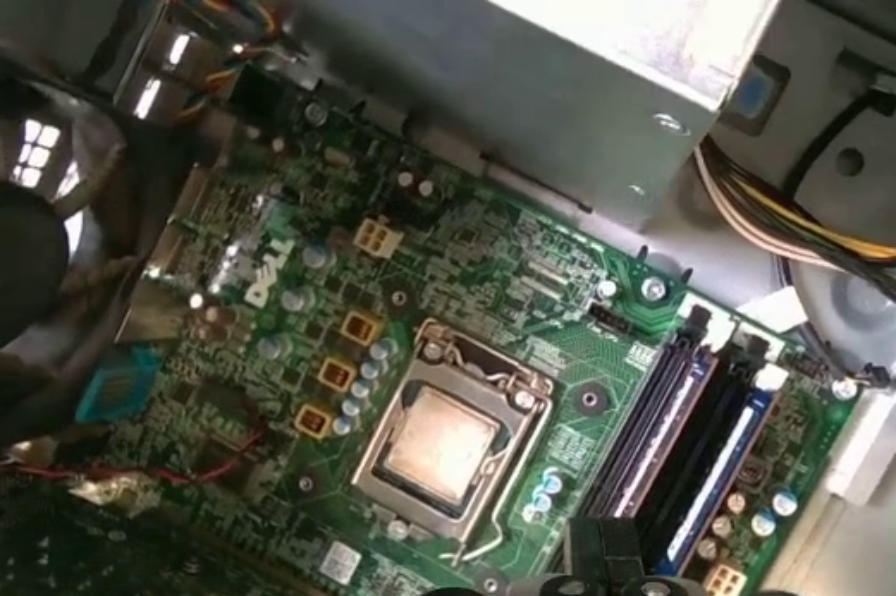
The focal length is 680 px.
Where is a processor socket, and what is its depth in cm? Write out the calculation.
Position in the image: (468, 409)
Opposite edges: (412, 521), (494, 351)
Apparent size = sqrt((494 - 412)^2 + (521 - 351)^2) = 189 px
Actual size: about 6.6 cm
Depth = focal length * actual size / apparent size = 680 * 6.6 / 189 = 23.7 cm
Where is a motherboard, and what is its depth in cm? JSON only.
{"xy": [408, 371], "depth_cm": 23.4}
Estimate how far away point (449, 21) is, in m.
0.109
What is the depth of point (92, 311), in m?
0.183
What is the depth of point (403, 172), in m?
0.236
